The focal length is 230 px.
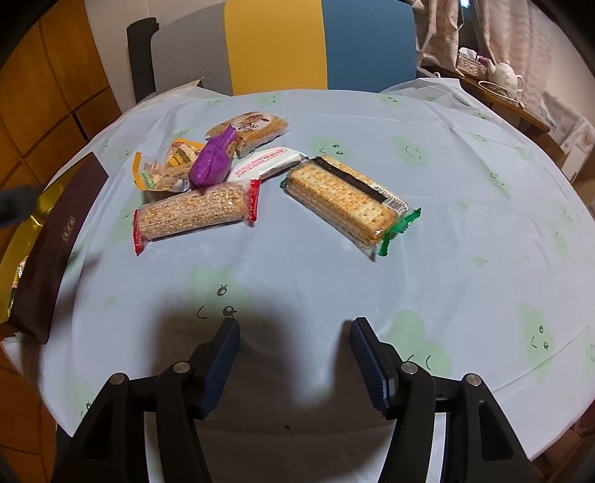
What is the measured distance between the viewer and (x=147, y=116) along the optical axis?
39.3 centimetres

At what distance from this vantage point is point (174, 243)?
0.164 m

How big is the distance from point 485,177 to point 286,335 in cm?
28.2

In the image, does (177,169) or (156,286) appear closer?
(156,286)

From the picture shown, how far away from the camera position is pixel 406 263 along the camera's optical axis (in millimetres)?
144

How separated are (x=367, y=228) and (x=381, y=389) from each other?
10.2 cm

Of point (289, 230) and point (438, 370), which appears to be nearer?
point (438, 370)

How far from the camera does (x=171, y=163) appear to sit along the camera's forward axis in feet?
0.619

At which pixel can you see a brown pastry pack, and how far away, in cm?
[251, 129], 22.8 cm

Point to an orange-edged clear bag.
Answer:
(168,166)

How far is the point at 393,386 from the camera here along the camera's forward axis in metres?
0.064

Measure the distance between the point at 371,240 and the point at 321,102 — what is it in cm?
28.1

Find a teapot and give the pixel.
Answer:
[506, 74]

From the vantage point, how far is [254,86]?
30.49 inches

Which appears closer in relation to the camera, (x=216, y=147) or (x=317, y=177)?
(x=216, y=147)

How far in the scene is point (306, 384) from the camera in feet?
0.335

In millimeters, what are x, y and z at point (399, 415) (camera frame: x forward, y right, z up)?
(58, 36, -59)

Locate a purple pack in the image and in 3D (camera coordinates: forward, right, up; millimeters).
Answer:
[215,157], at (153, -58, 61)

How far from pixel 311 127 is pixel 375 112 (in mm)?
119

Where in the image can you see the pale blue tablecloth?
[466, 238]

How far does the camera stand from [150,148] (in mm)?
282

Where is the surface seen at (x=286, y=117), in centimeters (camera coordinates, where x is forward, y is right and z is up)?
(29.1, -1.5, 17.3)

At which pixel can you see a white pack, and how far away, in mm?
[270,163], 194 mm
